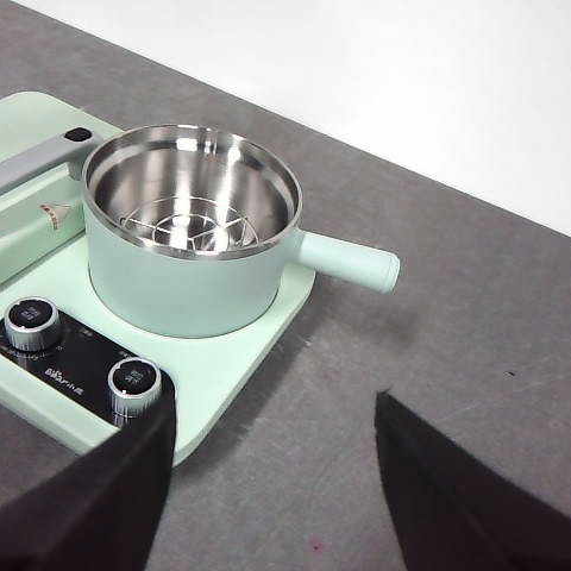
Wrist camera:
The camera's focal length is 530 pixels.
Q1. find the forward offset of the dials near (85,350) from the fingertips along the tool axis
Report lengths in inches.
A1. around 8.7 inches

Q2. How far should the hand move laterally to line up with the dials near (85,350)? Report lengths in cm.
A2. 12.9 centimeters left

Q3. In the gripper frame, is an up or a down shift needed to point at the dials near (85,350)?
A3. down

